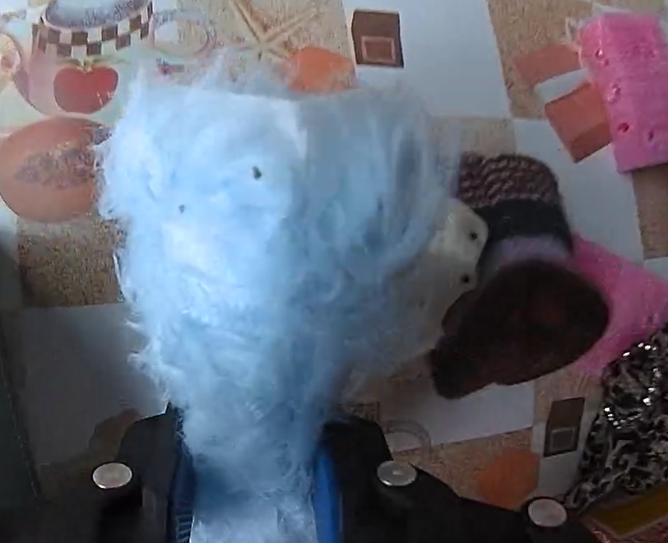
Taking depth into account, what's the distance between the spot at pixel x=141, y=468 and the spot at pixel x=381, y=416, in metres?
My estimate is 0.118 metres.
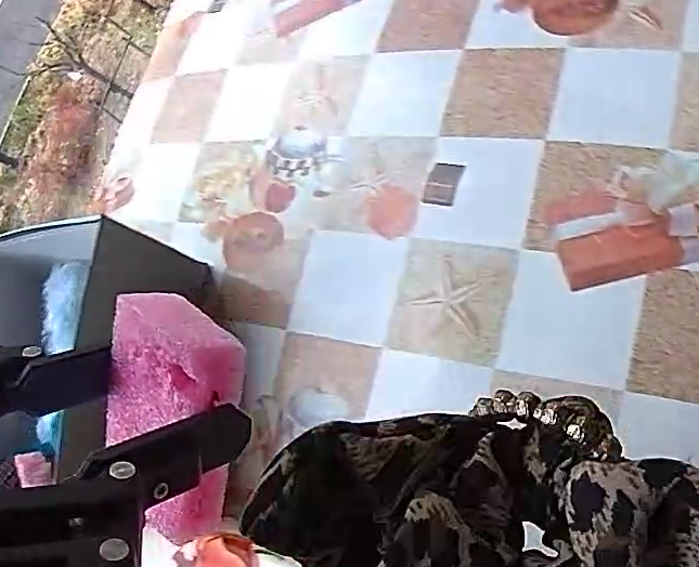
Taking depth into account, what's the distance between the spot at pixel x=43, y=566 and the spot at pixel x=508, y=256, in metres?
My estimate is 0.269 metres.
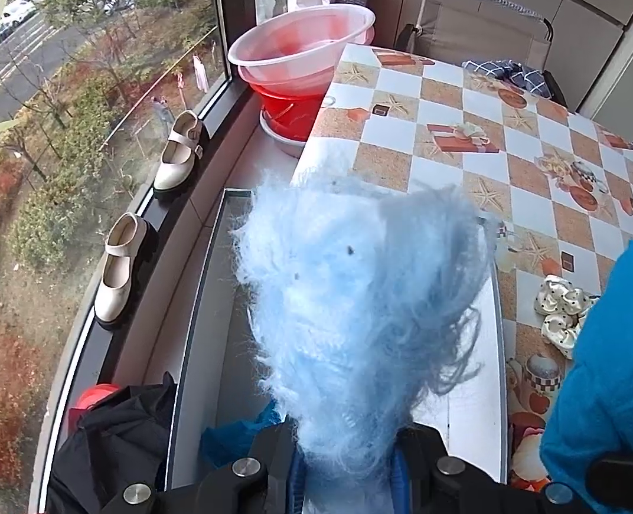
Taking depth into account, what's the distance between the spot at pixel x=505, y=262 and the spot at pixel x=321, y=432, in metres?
My estimate is 0.349 metres.
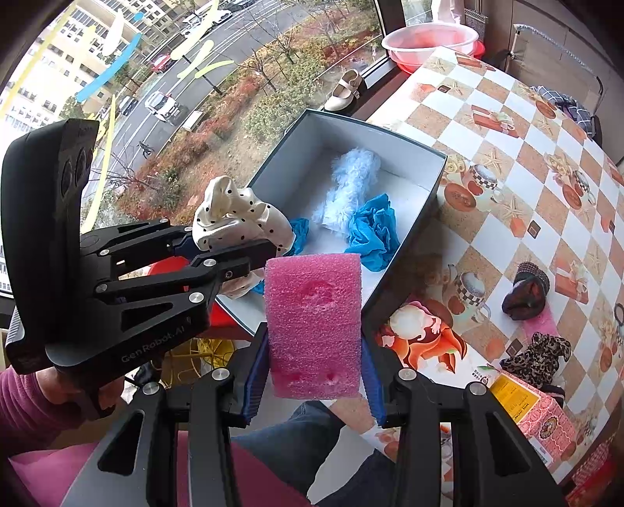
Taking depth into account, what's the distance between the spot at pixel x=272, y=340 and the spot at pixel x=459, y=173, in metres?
My estimate is 0.356 metres.
